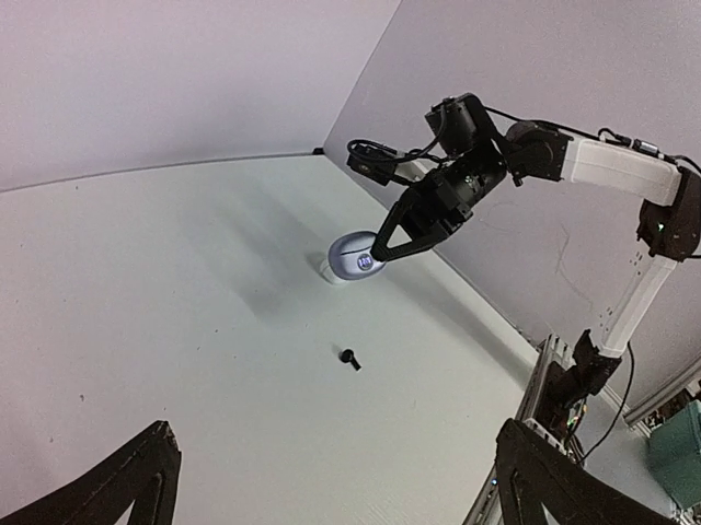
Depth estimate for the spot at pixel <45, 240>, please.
373 mm

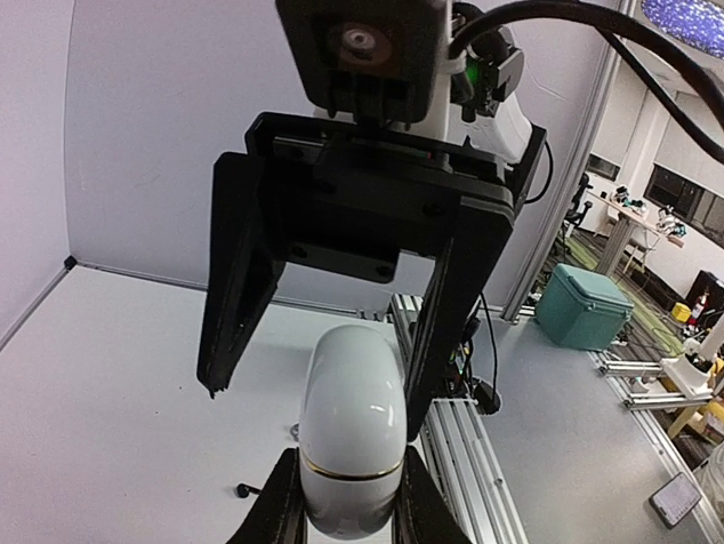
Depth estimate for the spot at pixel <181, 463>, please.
419 mm

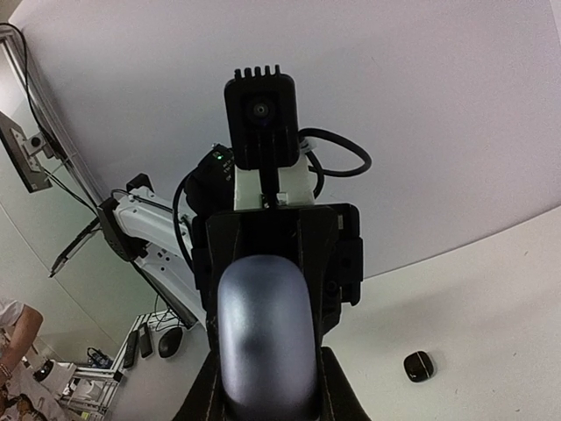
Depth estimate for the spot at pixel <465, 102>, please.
445 mm

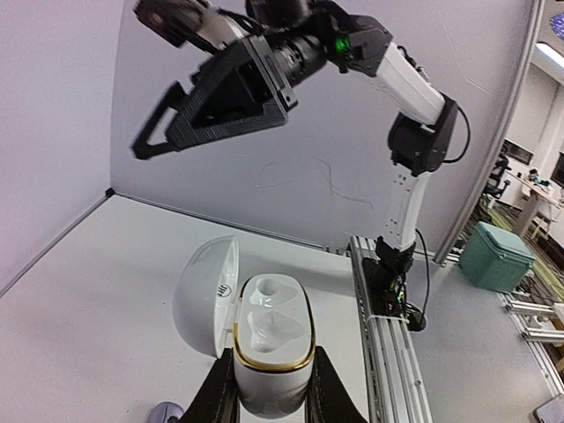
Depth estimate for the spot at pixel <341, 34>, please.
262 mm

